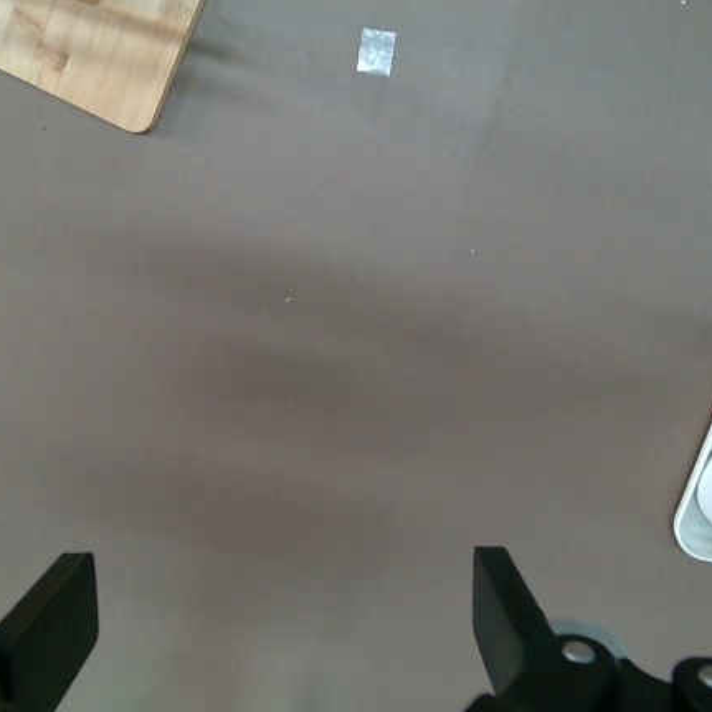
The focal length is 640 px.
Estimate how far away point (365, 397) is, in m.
0.52
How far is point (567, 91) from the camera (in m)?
0.46
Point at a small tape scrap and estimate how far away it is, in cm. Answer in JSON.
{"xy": [375, 52], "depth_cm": 45.2}
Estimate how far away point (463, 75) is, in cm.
45.5
